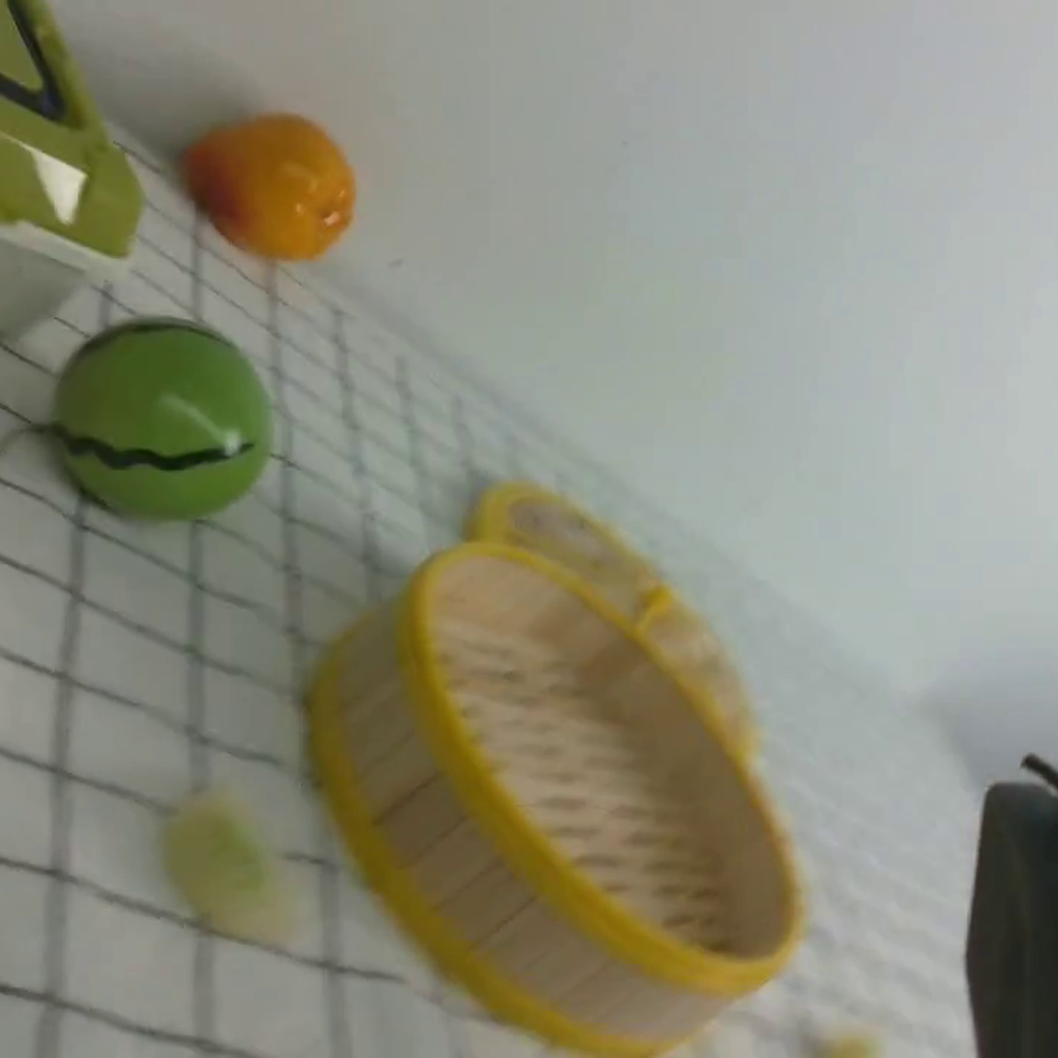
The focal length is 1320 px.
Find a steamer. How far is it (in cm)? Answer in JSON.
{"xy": [425, 869], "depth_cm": 46.9}
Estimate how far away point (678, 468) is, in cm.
96.2
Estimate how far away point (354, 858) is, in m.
0.475
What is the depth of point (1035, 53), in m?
0.797
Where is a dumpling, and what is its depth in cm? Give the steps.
Position in the image: (227, 869)
Edges: (182, 805), (268, 944)
Size in pixels = √((268 − 182)² + (944 − 805)²) = 163 px
Actual size ≈ 5.2 cm
Distance from the camera = focal length × actual size / size in pixels = 1320 × 5.2 / 163 = 42.1 cm
